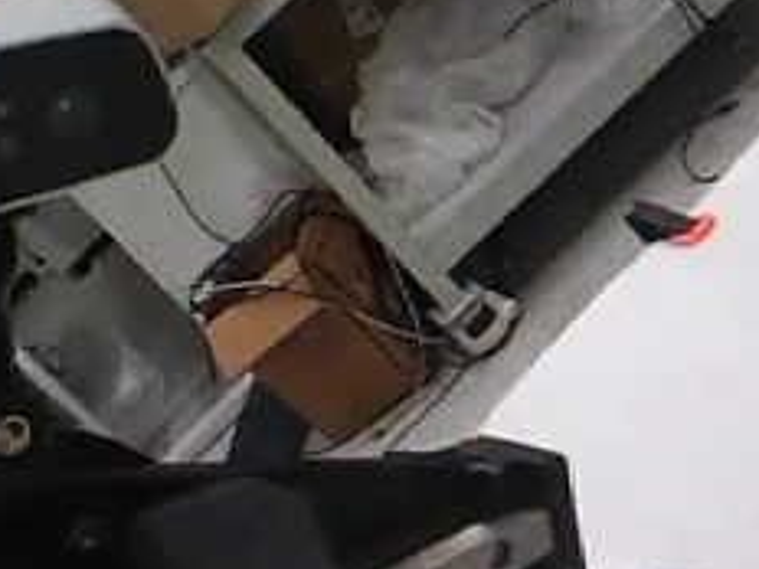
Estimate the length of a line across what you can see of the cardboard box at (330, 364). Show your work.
Physical size: about 30.0 cm
Edges: (268, 263), (367, 425)
Size in pixels = sqrt((367 - 268)^2 + (425 - 263)^2) = 190 px
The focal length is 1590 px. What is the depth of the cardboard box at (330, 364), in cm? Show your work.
Distance from the camera = focal length * physical size / size in pixels = 1590 * 30.0 / 190 = 251.1 cm
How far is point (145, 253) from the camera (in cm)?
281.8
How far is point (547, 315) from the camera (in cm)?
225.9
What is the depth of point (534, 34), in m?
2.452
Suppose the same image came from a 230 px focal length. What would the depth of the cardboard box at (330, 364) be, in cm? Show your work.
Distance from the camera = focal length * physical size / size in pixels = 230 * 30.0 / 190 = 36.3 cm
